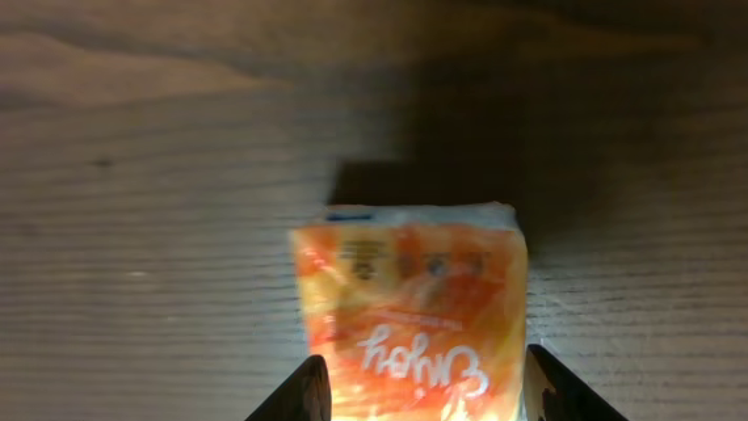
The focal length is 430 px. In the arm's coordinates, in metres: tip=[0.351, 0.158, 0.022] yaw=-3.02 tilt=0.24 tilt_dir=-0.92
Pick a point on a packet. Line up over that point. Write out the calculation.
Packet: pixel (417, 302)
Going straight down, the gripper lands at: (416, 384)
Gap right in the picture ≈ -0.001 m
Gap up in the picture ≈ 0.019 m
Picture right, in the arm's axes = (cos(yaw), sin(yaw)) = (cos(-3.02), sin(-3.02)) = (-0.993, -0.121)
Picture up, in the arm's axes = (-sin(yaw), cos(yaw)) = (0.121, -0.993)
Move = gap right * picture right + gap up * picture up = -0.001 * (-0.993, -0.121) + 0.019 * (0.121, -0.993) = (0.003, -0.019) m
New position = tip + move = (0.351, 0.158) + (0.003, -0.019) = (0.354, 0.139) m
Distance to move = sqrt(0.003^2 + (-0.019)^2) = 0.019 m
Lined up before moving (within 0.02 m)? 0.019 < 0.02, so yes
